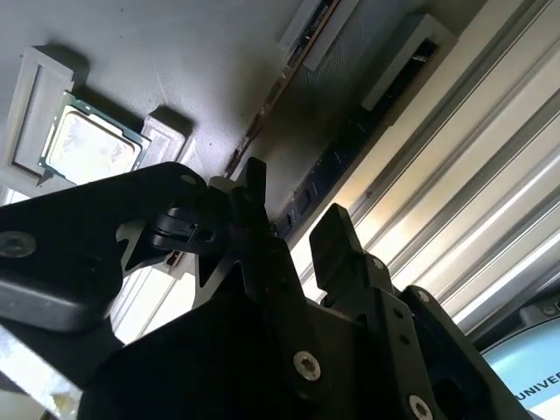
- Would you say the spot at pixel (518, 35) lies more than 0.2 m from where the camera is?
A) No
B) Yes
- A
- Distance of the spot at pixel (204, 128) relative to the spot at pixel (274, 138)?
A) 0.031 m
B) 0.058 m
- A
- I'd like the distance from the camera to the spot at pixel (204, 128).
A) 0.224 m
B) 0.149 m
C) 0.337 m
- B
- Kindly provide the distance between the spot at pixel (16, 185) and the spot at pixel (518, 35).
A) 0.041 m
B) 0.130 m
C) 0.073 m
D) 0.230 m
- D
